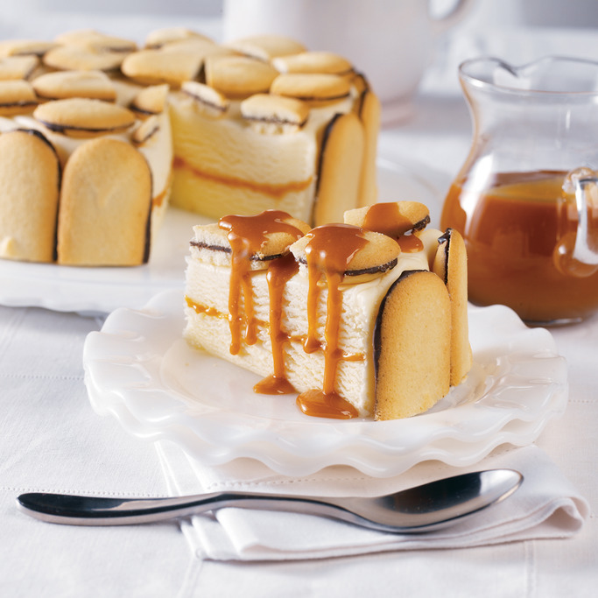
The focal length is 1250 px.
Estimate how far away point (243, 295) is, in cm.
53.3
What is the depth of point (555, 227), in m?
0.585
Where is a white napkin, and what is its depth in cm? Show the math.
Pixel: (336, 537)
Endpoints: (172, 491), (588, 509)
Apparent size = sqrt((588 - 172)^2 + (509 - 491)^2) = 416 px
Actual size ≈ 14.7 cm
Distance = focal length * actual size / apparent size = 1250 * 14.7 / 416 = 44.2 cm
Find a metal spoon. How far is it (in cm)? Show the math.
Pixel: (353, 511)
Endpoints: (24, 511), (517, 487)
Apparent size = sqrt((517 - 24)^2 + (511 - 487)^2) = 494 px
Actual size ≈ 17.5 cm
Distance = focal length * actual size / apparent size = 1250 * 17.5 / 494 = 44.3 cm
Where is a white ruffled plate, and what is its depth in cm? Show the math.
Pixel: (293, 438)
Endpoints: (87, 385), (563, 410)
Apparent size = sqrt((563 - 87)^2 + (410 - 385)^2) = 477 px
Actual size ≈ 18.7 cm
Distance = focal length * actual size / apparent size = 1250 * 18.7 / 477 = 49.0 cm
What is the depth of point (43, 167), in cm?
66.4
